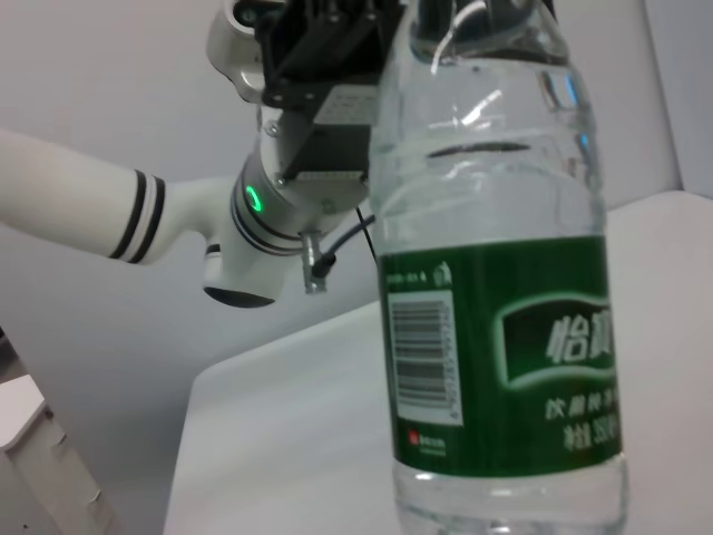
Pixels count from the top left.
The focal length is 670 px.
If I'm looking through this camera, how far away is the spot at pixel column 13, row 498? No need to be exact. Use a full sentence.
Seen from the camera, the spot at pixel column 13, row 498 lies at a depth of 53 in.
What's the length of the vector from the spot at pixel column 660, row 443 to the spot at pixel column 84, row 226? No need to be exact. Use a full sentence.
The direct distance between the spot at pixel column 660, row 443 and the spot at pixel column 84, row 226 works out to 14 in.
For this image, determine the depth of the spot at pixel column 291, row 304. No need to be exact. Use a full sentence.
In this image, the depth of the spot at pixel column 291, row 304 is roughly 30 in.
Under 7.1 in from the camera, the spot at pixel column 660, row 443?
no
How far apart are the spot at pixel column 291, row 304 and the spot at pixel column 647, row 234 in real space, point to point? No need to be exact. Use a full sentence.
The distance separating the spot at pixel column 291, row 304 and the spot at pixel column 647, row 234 is roughly 15 in.
